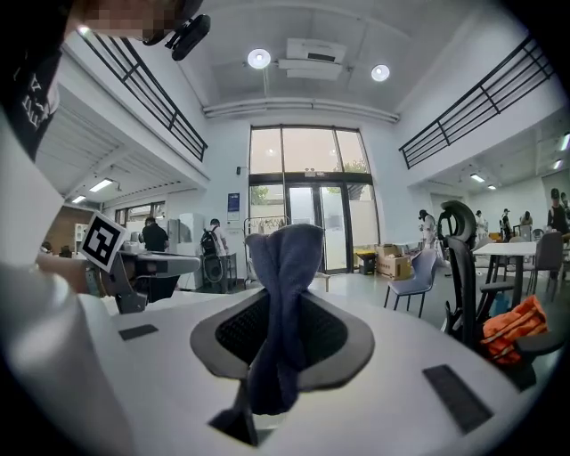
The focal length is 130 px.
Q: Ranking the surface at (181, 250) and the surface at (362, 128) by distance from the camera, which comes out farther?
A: surface at (362, 128)
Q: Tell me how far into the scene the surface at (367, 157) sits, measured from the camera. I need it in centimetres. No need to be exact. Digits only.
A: 339
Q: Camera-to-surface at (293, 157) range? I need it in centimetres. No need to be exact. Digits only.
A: 342
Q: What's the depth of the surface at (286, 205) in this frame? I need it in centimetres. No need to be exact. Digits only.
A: 329
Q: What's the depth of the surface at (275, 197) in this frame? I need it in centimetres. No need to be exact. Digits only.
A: 335
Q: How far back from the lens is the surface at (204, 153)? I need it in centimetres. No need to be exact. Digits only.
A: 316
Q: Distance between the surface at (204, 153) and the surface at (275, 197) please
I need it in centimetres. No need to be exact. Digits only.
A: 236
